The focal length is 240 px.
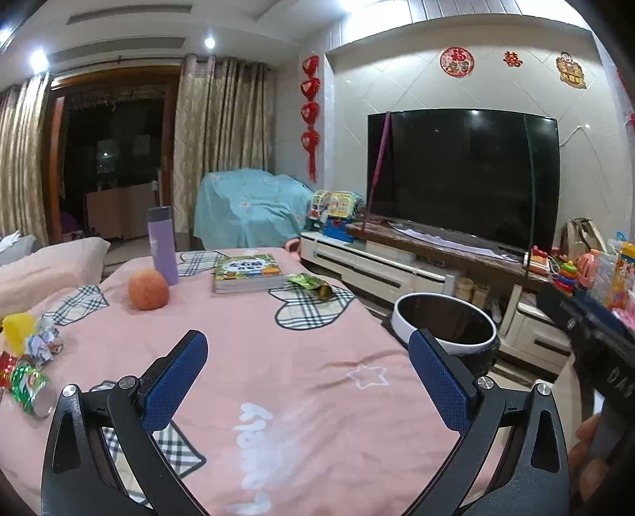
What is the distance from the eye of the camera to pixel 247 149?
99.00 inches

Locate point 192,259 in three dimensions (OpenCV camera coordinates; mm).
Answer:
(-356, -5, 717)

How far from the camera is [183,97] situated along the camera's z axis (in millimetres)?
1859

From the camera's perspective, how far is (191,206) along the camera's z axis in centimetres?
229.1

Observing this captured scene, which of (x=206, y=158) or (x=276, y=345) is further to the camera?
(x=206, y=158)

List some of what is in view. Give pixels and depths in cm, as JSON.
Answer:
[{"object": "orange fruit", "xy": [149, 288], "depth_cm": 42.4}, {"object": "TV", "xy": [462, 174], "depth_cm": 104.7}, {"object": "purple bottle", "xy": [161, 246], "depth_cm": 51.4}, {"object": "pink-covered table", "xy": [278, 357], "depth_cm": 33.5}, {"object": "low cabinet", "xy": [381, 270], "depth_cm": 136.4}, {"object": "round trash bin", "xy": [447, 325], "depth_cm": 45.3}]

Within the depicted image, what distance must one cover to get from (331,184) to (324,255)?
694mm

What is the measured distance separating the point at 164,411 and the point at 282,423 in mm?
206

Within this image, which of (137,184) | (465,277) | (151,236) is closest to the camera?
(151,236)

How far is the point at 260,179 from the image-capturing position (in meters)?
2.156

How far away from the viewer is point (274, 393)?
0.267m

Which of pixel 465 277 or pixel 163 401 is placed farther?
pixel 465 277

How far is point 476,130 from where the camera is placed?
90.3 centimetres

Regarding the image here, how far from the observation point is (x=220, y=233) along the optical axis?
1934 millimetres

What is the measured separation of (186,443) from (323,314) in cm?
32.9

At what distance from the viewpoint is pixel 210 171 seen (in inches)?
92.08

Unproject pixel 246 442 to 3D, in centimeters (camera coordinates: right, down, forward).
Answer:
(-6.0, 18.6, 19.5)

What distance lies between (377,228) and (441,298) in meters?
1.076
